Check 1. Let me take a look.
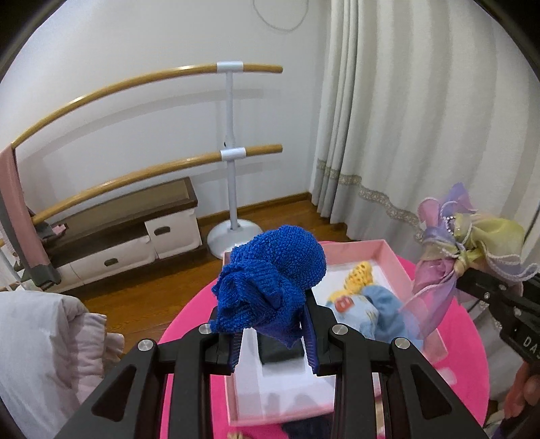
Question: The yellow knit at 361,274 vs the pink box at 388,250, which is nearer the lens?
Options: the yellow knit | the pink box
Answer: the yellow knit

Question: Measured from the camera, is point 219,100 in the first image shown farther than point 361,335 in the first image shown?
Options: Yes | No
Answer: Yes

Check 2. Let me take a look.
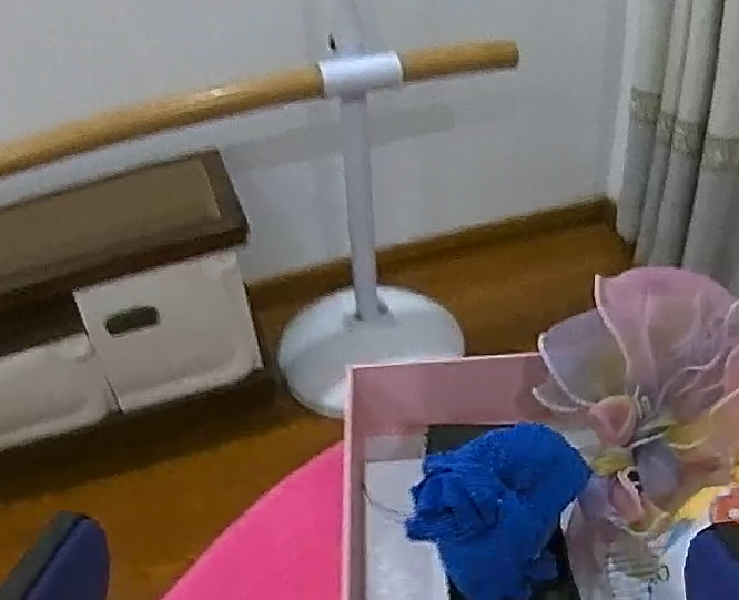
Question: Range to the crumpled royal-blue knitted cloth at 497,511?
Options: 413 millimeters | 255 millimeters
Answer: 255 millimeters

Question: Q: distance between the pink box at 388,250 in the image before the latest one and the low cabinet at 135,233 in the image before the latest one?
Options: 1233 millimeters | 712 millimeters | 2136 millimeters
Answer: 1233 millimeters

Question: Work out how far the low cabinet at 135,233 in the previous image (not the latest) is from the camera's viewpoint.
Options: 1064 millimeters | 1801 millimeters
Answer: 1064 millimeters

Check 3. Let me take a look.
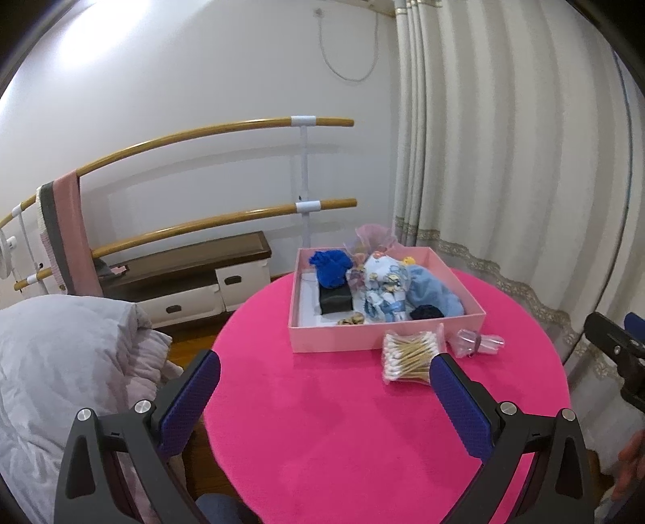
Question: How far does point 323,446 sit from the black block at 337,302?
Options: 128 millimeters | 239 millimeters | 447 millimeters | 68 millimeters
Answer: 239 millimeters

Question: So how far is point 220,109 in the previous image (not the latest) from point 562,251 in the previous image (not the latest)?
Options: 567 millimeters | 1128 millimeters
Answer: 1128 millimeters

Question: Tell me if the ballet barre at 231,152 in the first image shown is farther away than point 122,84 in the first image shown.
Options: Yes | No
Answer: Yes

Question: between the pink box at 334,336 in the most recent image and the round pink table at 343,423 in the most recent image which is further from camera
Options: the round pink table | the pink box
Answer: the pink box

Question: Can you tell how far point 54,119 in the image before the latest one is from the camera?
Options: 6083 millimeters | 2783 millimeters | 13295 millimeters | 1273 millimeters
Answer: 1273 millimeters

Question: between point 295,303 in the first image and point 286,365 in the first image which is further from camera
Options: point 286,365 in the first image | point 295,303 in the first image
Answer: point 286,365 in the first image

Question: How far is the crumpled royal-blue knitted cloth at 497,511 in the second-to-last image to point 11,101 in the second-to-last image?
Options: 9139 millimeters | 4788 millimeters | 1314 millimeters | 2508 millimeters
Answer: 1314 millimeters

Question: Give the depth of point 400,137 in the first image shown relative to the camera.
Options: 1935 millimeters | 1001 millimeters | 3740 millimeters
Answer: 1001 millimeters

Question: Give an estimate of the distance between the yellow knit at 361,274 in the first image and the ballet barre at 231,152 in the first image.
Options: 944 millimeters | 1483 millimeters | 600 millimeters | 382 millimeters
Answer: 944 millimeters

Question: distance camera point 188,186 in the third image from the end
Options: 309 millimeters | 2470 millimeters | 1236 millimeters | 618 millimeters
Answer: 1236 millimeters

